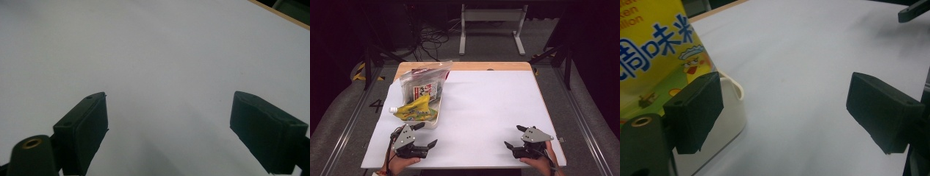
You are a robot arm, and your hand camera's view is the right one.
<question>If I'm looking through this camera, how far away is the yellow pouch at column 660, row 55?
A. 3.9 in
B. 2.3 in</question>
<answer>A</answer>
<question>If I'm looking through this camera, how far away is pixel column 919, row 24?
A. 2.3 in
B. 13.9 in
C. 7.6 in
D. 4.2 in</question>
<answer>B</answer>
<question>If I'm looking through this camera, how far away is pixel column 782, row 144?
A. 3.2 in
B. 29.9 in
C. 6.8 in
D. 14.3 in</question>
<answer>C</answer>
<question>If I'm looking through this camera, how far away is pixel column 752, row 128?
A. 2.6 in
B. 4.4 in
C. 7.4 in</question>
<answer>C</answer>
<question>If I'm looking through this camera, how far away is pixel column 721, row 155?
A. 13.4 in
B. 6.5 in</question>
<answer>B</answer>
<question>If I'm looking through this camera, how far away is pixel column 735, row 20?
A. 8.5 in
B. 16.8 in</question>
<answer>B</answer>
